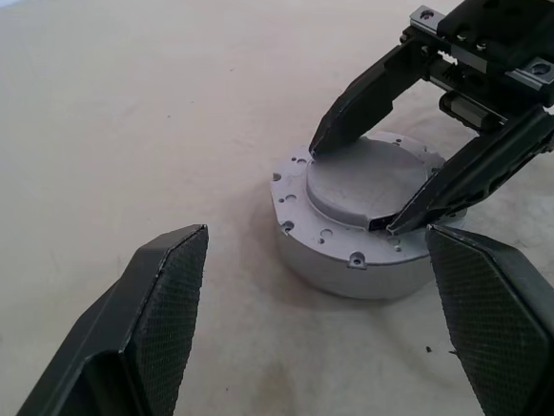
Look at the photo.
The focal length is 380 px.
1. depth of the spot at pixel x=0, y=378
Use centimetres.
13.2 centimeters
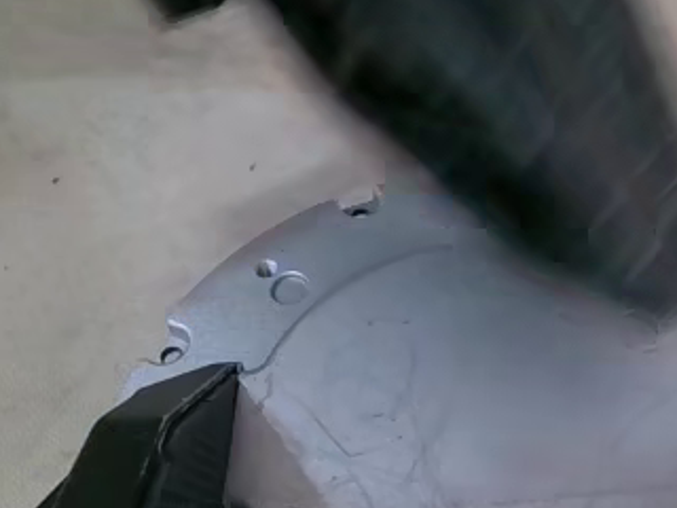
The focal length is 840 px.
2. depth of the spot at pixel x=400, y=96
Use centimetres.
8.5 centimeters
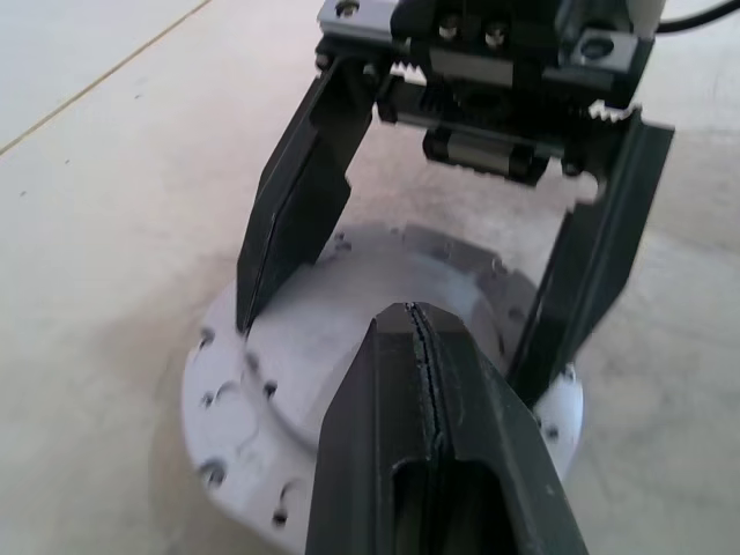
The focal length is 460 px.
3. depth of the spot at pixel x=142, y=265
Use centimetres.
16.9 centimeters
